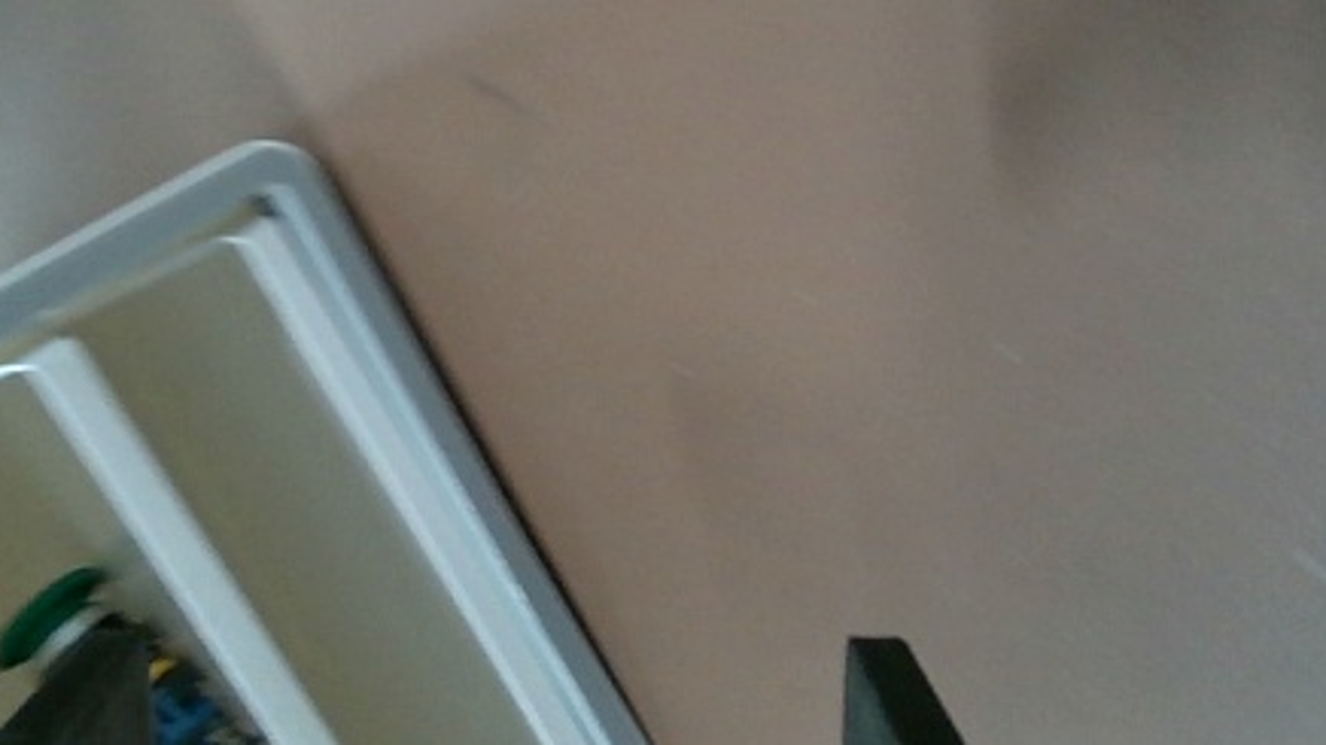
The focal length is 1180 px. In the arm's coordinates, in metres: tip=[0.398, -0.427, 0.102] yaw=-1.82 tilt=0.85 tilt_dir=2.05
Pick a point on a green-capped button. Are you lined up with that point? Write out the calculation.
Green-capped button: at (53, 612)
Spot straight below the gripper: (870, 325)
Offset right in the picture ≈ -0.187 m
Offset up in the picture ≈ -0.131 m
Picture right, in the arm's axes = (cos(yaw), sin(yaw)) = (cos(-1.82), sin(-1.82)) = (-0.247, -0.969)
Picture up, in the arm's axes = (-sin(yaw), cos(yaw)) = (0.969, -0.247)
Move = offset right · picture right + offset up · picture up = -0.187 · (-0.247, -0.969) + (-0.131) · (0.969, -0.247) = (-0.081, 0.214) m
New position = tip + move = (0.398, -0.427) + (-0.081, 0.214) = (0.317, -0.213) m
Distance to move = √((-0.081)² + 0.214²) = 0.229 m
Lined up (within 0.02 m)? 0.229 ≥ 0.02, so no
